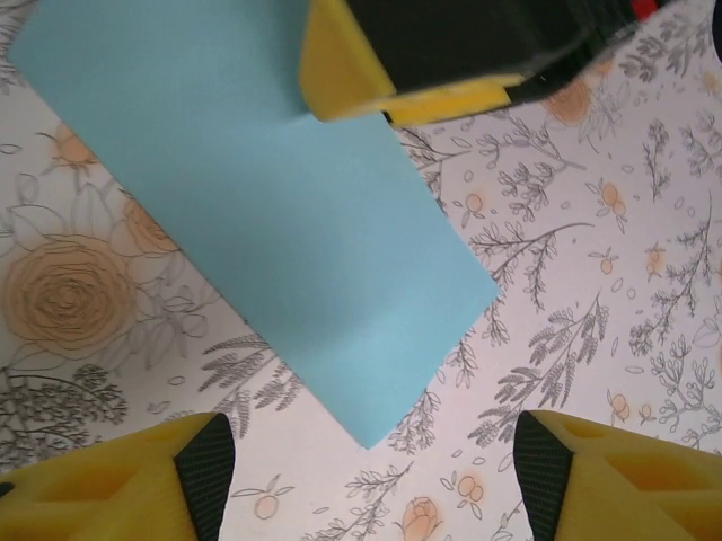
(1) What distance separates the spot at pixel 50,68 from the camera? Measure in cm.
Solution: 15.8 centimetres
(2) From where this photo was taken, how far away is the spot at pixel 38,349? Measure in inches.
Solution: 5.7 inches
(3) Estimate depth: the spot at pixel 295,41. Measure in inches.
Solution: 7.1 inches
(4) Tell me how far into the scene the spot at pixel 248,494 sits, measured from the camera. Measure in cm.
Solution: 16.2 centimetres
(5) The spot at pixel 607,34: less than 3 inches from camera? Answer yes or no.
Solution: no
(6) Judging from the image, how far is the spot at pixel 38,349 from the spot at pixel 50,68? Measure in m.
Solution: 0.101 metres
